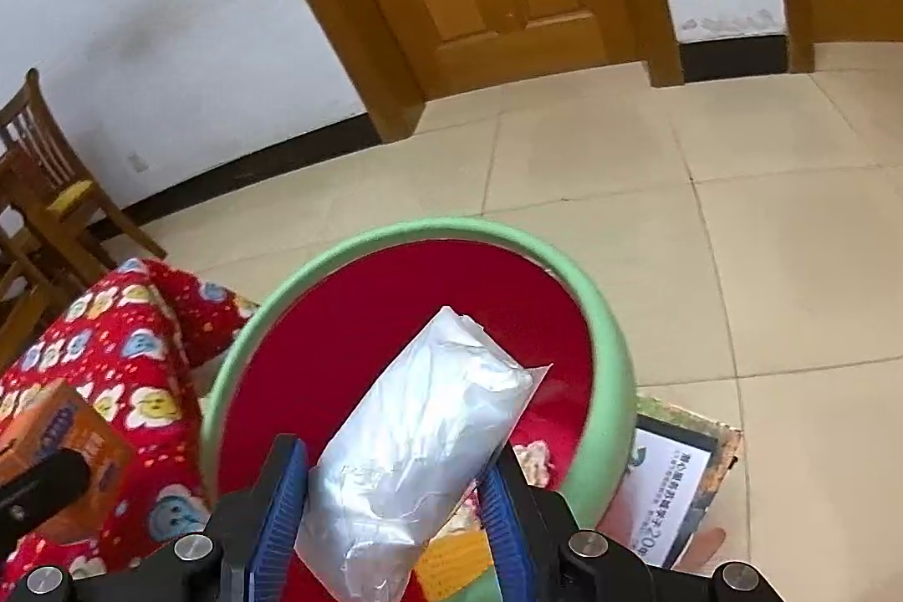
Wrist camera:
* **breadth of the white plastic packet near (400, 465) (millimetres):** 30
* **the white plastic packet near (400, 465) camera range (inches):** 4.0
